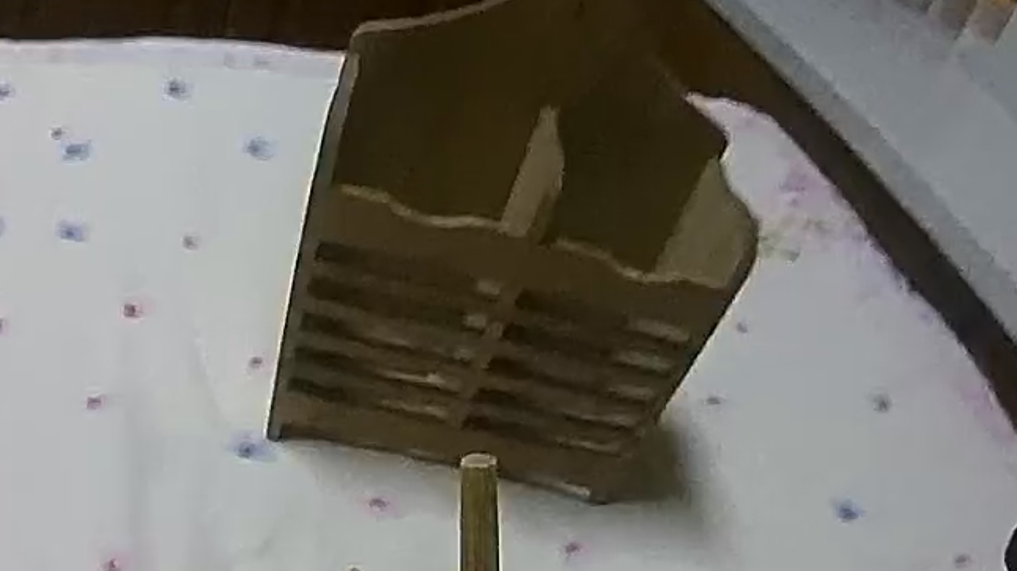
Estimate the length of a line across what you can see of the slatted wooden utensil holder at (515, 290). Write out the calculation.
Actual size ≈ 14.7 cm
Edge pixels: (312, 178), (753, 266)
Size in pixels = √((753 − 312)² + (266 − 178)²) = 450 px
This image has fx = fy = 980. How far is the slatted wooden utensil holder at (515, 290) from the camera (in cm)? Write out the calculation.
Distance = focal length × actual size / size in pixels = 980 × 14.7 / 450 = 32.0 cm
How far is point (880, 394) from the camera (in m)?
0.508
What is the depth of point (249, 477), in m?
0.352
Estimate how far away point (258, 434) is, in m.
0.366
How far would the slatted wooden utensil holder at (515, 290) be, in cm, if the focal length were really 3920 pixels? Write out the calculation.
Distance = focal length × actual size / size in pixels = 3920 × 14.7 / 450 = 128.1 cm
